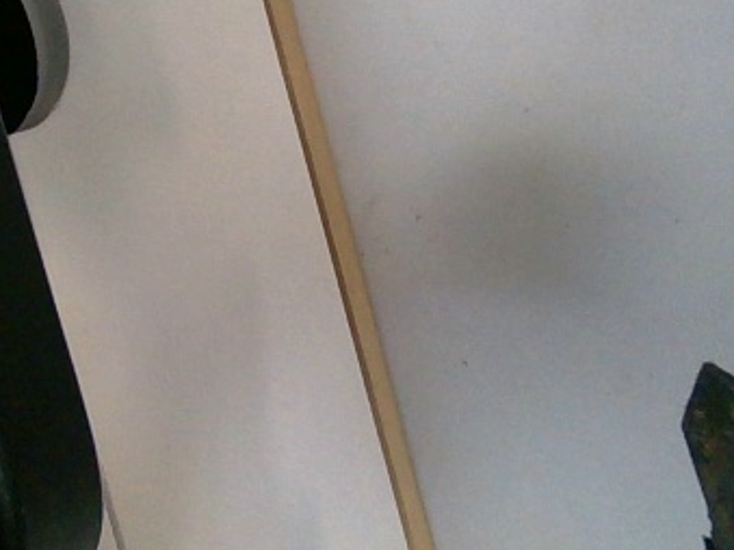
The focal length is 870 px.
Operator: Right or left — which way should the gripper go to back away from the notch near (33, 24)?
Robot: right
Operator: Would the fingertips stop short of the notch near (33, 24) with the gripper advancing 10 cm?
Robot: no
